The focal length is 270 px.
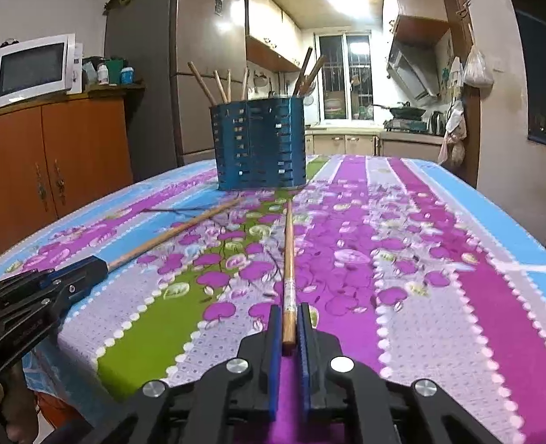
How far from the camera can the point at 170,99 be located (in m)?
0.980

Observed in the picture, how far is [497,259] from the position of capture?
165 mm

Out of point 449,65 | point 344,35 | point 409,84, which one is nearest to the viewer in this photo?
point 449,65

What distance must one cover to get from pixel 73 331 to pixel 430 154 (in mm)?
1855

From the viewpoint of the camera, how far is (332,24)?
2.838 meters

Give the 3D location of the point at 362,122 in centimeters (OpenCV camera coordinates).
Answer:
(117.8, -136.9, 333.6)

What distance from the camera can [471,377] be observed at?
0.079 m

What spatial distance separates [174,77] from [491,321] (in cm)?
118.5

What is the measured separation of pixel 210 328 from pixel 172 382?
0.132ft

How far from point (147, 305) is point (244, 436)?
0.112m

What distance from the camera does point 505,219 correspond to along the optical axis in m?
0.244

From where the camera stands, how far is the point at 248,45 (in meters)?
2.070

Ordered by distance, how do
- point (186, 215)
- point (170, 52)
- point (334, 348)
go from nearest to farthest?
point (334, 348), point (186, 215), point (170, 52)

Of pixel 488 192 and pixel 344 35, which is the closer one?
pixel 488 192

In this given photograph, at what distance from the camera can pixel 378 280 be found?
0.537 ft

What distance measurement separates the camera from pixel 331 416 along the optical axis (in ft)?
0.192

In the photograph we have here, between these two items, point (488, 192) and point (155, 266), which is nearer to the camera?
point (155, 266)

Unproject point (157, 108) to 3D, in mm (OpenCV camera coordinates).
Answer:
(-503, -503, 1022)

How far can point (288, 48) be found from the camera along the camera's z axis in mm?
2640

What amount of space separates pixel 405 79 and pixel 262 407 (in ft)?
9.966

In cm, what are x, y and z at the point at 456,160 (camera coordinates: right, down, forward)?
(104.6, -38.8, 125.8)

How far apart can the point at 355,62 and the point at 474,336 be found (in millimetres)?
3952

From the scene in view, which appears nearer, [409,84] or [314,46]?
[409,84]
